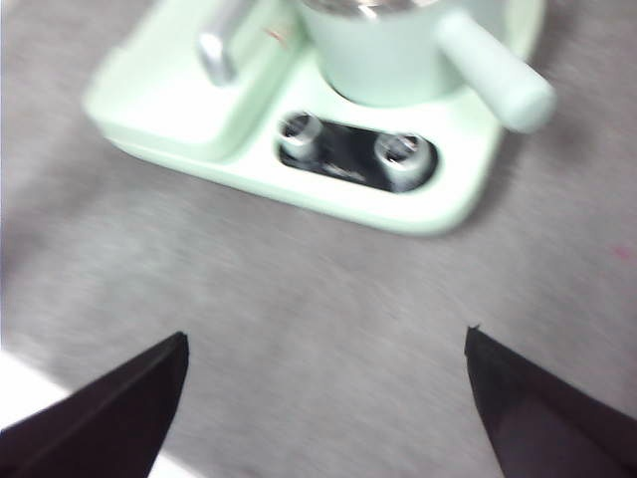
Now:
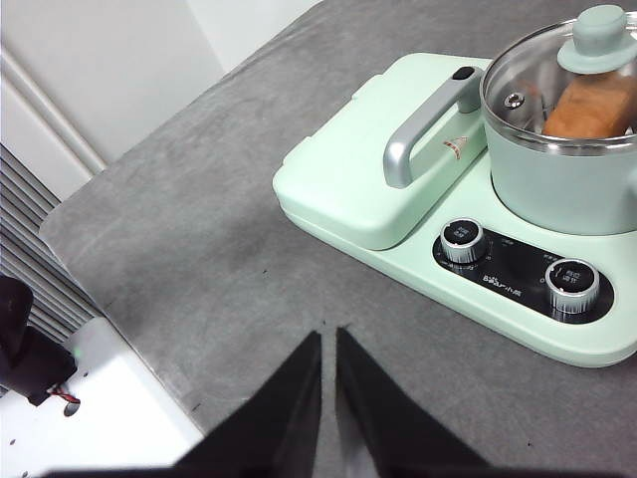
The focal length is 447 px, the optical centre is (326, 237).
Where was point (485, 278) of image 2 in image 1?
[329, 170]
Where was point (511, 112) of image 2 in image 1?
out of view
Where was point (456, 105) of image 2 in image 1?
out of view
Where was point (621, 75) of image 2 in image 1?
out of view
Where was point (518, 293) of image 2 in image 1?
[361, 178]
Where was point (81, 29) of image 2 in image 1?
out of view
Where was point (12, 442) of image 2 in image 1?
out of view
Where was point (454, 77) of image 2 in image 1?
out of view
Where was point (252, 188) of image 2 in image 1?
[72, 124]
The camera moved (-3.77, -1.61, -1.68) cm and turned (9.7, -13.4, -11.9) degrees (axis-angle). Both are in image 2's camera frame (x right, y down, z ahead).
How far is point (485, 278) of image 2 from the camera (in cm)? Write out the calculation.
Match in image 1: (329, 170)
Lens distortion: small
Corrected for the turn = (329, 170) rotated by (-9.7, 13.4, 11.9) degrees = (441, 258)
Disparity in x = 441 - 485 = -44 px
Pixels from centre = 441 - 326 = 115 px
Depth = (focal length · move right - pixels from centre · move ahead) / disparity = (447 · (-3.77) - 115 · (-1.68)) / (-44) = (-1685.19 - (-193.2)) / (-44) = -1491.99 / (-44) = 33.9 cm
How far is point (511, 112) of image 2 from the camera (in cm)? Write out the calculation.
Match in image 1: out of view, so can't triangulate
Estimated depth ≈ 33.1 cm
